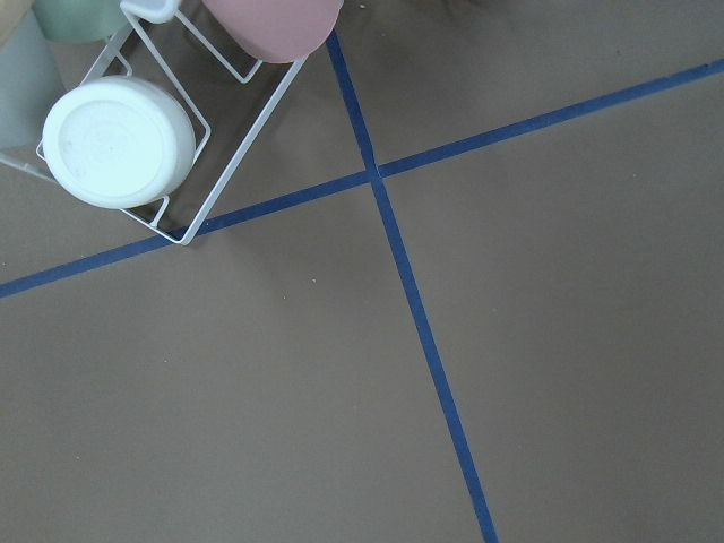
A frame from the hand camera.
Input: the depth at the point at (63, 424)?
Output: 394 mm
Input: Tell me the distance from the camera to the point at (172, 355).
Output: 395 mm
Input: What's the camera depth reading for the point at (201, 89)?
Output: 400 mm
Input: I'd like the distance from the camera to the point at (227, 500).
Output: 390 mm
